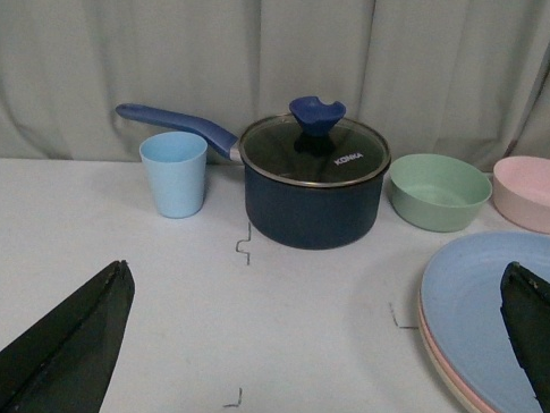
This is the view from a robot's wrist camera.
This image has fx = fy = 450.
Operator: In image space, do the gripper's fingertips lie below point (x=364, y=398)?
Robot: No.
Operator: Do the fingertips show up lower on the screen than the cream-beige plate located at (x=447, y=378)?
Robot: No.
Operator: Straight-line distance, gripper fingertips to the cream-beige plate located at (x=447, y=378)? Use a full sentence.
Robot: The distance from the fingertips to the cream-beige plate located at (x=447, y=378) is 0.305 meters.
